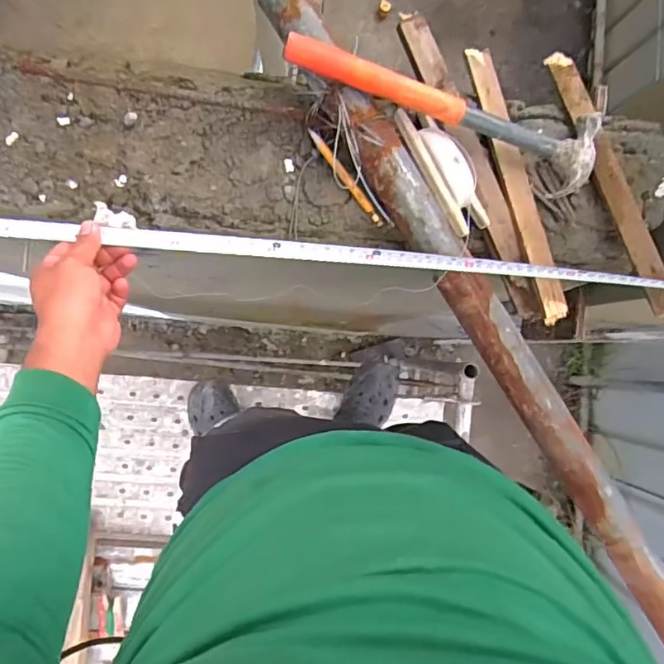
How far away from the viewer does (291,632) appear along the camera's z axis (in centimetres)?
25.5

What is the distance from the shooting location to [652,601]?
0.613 meters

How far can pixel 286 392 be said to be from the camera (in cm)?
144.0

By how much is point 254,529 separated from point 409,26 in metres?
0.533

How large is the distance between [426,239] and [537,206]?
0.511 ft

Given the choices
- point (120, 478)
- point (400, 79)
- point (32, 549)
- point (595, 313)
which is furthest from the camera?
point (120, 478)

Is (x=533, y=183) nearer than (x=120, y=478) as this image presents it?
Yes

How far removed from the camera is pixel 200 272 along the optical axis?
1051 mm

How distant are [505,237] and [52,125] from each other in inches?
19.72

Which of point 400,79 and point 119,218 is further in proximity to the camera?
point 119,218

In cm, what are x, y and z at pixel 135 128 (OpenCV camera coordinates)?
(-20.6, -21.4, 59.9)

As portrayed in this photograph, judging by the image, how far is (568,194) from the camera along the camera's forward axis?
628 mm

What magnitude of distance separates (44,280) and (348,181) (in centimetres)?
31.6

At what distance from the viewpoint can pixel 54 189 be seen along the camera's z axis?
620 millimetres

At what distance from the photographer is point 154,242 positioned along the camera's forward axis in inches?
23.13

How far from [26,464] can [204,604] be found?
0.190m

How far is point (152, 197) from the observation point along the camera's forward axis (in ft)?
2.020

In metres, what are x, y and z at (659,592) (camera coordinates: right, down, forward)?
(0.350, 0.279, 0.610)

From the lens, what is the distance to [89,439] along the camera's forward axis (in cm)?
47.0

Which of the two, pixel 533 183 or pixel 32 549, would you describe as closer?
pixel 32 549

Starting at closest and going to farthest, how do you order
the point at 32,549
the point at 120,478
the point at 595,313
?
the point at 32,549 < the point at 595,313 < the point at 120,478

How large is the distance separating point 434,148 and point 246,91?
8.51 inches

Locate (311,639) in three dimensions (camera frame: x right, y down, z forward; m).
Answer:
(-0.009, 0.133, 0.247)
